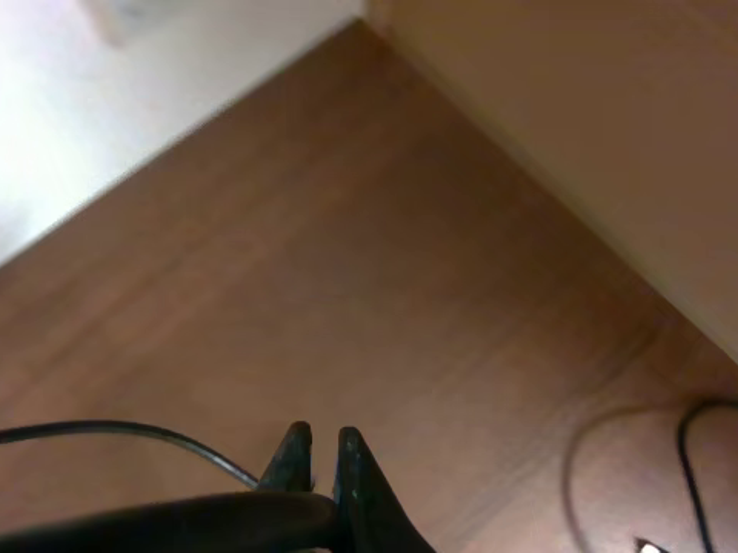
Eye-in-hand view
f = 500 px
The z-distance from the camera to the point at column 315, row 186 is 0.455 m.
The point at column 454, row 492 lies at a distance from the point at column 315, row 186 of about 0.281 m.
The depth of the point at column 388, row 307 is 0.426 m.
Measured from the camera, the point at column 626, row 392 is 0.419 m away.
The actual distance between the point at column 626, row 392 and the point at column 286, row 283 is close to 0.292 m.
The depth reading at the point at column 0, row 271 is 0.411 m.
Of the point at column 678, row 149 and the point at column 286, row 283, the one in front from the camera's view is the point at column 678, row 149.
